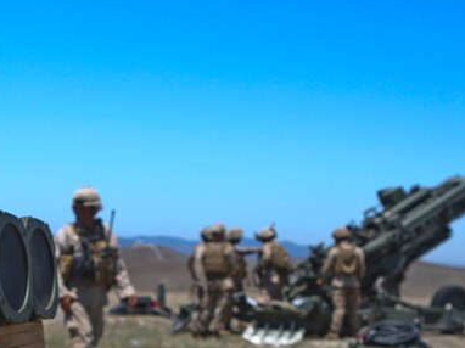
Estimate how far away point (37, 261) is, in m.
3.230
